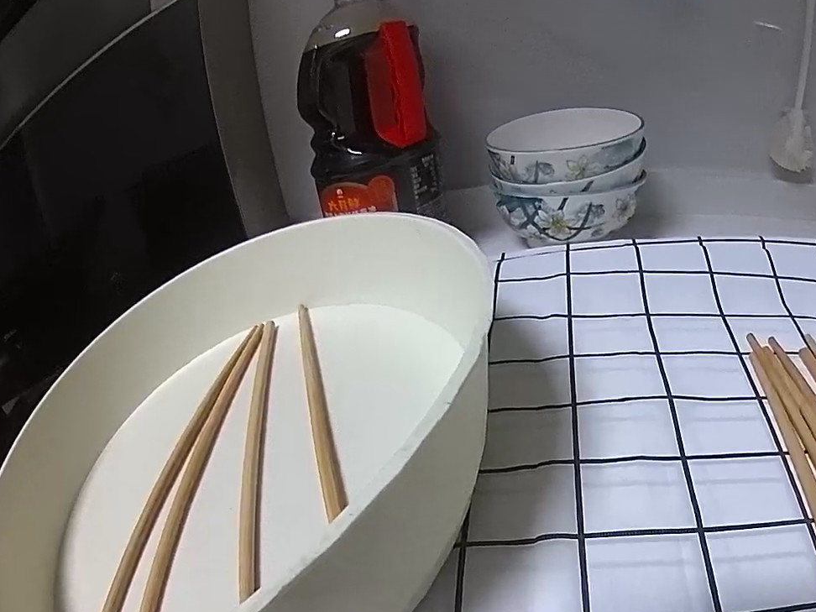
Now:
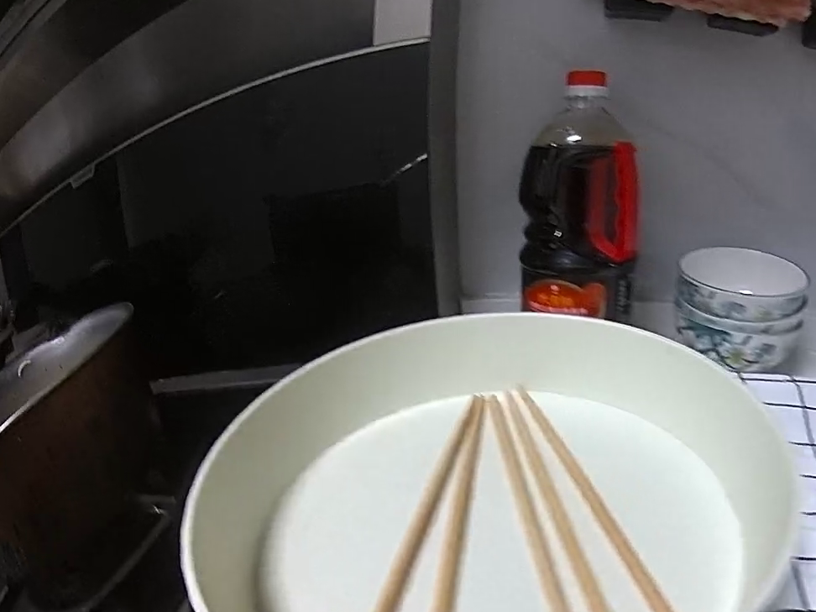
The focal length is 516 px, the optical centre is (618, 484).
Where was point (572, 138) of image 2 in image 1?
[340, 33]
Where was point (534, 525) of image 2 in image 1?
[256, 463]
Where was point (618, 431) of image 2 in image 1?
[383, 335]
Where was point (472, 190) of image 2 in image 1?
[279, 116]
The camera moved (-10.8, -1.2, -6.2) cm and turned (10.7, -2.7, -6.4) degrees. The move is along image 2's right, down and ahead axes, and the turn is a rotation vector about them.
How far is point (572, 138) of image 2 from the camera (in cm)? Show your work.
Same point in image 1: (340, 33)
Lens distortion: too large to triangulate
Depth ~ 32.1 cm
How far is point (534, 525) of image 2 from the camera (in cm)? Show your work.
Same point in image 1: (256, 463)
Lens distortion: too large to triangulate
Depth ~ 25.5 cm
